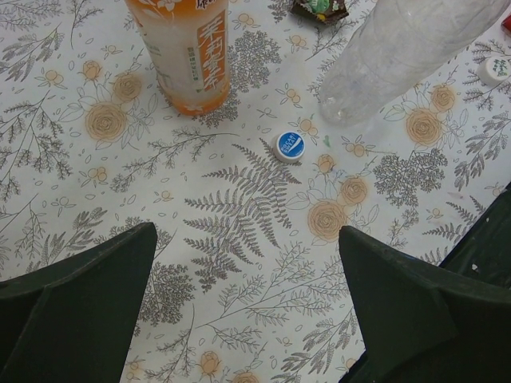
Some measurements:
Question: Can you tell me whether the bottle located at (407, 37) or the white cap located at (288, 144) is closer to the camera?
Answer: The bottle

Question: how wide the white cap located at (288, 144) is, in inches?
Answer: Around 1.1 in

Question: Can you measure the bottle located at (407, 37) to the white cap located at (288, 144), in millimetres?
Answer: Around 137 mm

